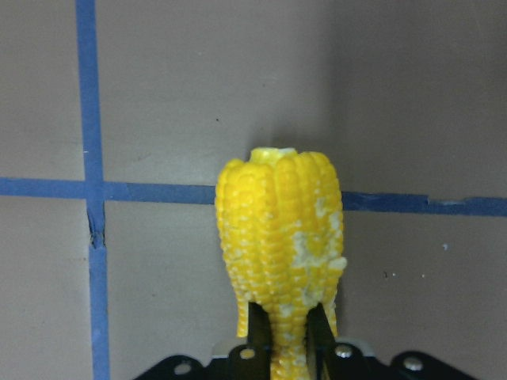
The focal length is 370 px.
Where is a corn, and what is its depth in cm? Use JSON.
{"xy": [279, 199], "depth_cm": 13.6}
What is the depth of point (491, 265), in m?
0.195
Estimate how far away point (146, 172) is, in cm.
19.3
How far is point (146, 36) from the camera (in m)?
0.182
